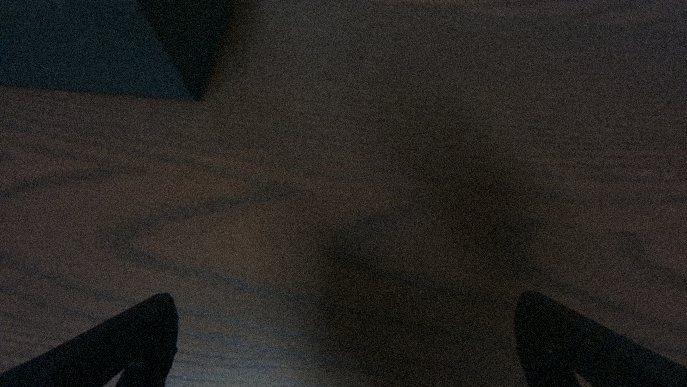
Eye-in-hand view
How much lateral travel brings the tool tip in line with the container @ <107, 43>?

13.6 centimeters to the left

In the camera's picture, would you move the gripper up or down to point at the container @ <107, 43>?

Up

